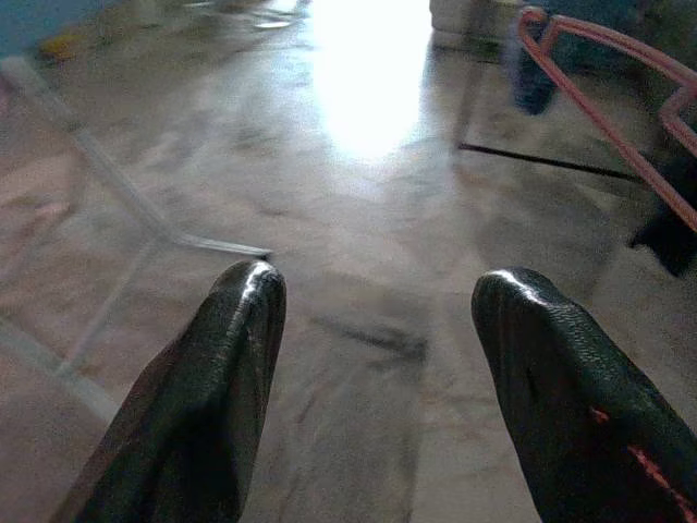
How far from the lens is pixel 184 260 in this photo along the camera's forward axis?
98.4 cm

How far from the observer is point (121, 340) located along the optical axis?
2.841 ft

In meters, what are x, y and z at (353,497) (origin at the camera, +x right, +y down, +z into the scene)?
(-0.001, 0.393, 0.739)

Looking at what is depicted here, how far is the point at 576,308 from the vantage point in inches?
2.94

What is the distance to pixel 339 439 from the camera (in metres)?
0.793

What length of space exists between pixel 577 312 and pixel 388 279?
909mm

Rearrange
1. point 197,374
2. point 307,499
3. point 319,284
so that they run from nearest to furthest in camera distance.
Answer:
point 197,374 → point 307,499 → point 319,284

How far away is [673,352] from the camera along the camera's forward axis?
88.9 cm

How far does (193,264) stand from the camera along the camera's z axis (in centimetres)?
98.0

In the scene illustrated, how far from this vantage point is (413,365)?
34.30 inches

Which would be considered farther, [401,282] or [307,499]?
[401,282]

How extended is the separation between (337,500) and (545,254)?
708 mm

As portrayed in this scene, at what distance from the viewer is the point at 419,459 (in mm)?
780

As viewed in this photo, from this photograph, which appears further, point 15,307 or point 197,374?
point 15,307

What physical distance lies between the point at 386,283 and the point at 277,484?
0.448 meters

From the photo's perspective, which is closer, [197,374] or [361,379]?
[197,374]

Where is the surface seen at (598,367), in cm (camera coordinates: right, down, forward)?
(3.5, 1.5, 6.2)

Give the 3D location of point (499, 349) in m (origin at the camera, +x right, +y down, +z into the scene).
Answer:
(0.030, 0.018, 0.091)

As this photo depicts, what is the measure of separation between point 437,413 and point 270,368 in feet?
2.614

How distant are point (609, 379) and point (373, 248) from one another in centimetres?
97.6

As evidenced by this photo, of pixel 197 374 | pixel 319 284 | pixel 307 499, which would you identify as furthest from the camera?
pixel 319 284

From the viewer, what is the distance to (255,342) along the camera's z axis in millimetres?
75

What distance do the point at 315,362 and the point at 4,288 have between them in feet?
2.227
